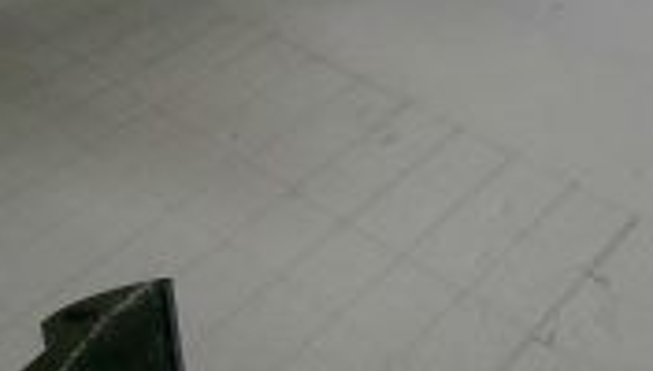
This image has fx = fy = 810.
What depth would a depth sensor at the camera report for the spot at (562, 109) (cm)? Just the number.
23.5
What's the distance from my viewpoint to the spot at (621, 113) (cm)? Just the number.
23.1
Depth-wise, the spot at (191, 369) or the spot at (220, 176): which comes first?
spot at (191, 369)
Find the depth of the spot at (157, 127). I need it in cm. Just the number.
24.9
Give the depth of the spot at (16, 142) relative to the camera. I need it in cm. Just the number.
25.1
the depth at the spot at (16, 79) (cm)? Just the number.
27.4
